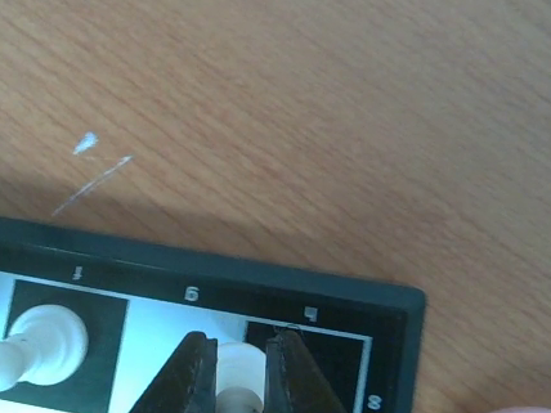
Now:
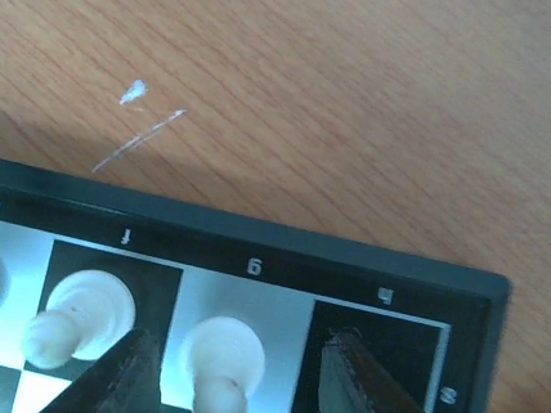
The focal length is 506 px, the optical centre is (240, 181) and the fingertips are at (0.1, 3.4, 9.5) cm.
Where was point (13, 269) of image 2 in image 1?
out of view
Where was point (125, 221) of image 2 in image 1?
[77, 260]
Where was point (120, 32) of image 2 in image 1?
[72, 91]
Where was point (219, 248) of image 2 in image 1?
[159, 280]
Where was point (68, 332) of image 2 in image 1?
[15, 360]
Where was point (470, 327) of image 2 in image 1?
[390, 338]
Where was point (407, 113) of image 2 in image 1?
[331, 146]
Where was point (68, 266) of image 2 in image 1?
[28, 302]
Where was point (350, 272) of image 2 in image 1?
[278, 294]
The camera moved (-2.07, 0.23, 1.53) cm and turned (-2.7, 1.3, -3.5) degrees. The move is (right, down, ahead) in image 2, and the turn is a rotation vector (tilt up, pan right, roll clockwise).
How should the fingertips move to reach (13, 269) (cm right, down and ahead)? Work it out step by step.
Same point in image 1: out of view, so can't triangulate
Depth by eye ≈ 11.8 cm
Right of the camera = (x - centre x) * depth / focal length = (13 - 240) * 11.8 / 506 = -5.3 cm
Down from the camera = (y - centre y) * depth / focal length = (269 - 181) * 11.8 / 506 = 2.1 cm
Offset = (right, down, depth) - fingertips = (-5.3, 2.1, 11.8) - (0.1, 3.4, 9.5) = (-5.4, -1.3, 2.3) cm
Between the fingers? no
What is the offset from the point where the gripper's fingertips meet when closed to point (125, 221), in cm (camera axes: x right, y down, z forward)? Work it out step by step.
Same point in image 1: (77, 260)
Lens distortion: small
Without the rotation = (77, 260) rotated by (2.7, -1.3, 3.5) degrees = (61, 226)
Disparity in x = 61 - 125 = -64 px
Pixels from centre = 61 - 240 = -179 px
Depth = (focal length * move right - pixels from centre * move ahead) / disparity = (506 * (-2.07) - (-179) * 1.53) / (-64) = (-1047.42 - (-273.87)) / (-64) = -773.55 / (-64) = 12.1 cm
Right of the camera = (x - centre x) * depth / focal length = (125 - 240) * 12.1 / 506 = -2.8 cm
Down from the camera = (y - centre y) * depth / focal length = (221 - 181) * 12.1 / 506 = 1.0 cm
Offset = (right, down, depth) - fingertips = (-2.8, 1.0, 12.1) - (0.1, 3.4, 9.5) = (-2.9, -2.4, 2.6) cm
Between the fingers? no
